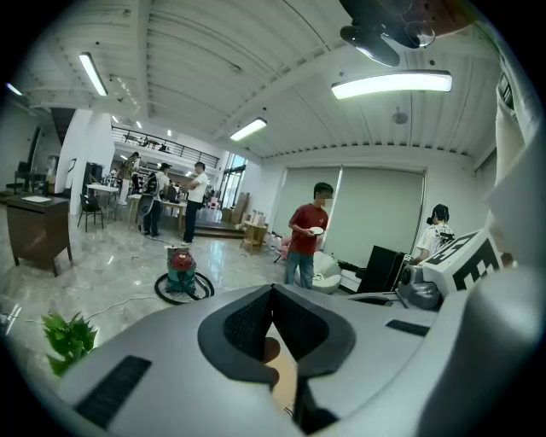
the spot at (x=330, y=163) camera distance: 2.77 m
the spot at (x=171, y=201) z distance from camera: 2.75 m
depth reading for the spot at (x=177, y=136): 4.66 m
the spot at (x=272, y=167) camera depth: 4.07 m
